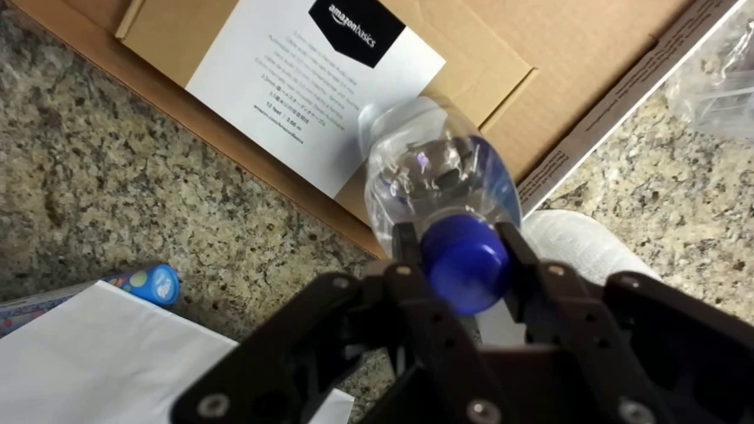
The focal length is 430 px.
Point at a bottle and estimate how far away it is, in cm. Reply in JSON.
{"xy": [440, 187], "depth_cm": 18.4}
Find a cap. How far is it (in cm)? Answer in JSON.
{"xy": [464, 257], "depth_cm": 13.8}
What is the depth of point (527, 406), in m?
0.08
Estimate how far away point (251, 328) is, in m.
0.41
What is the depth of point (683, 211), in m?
0.35
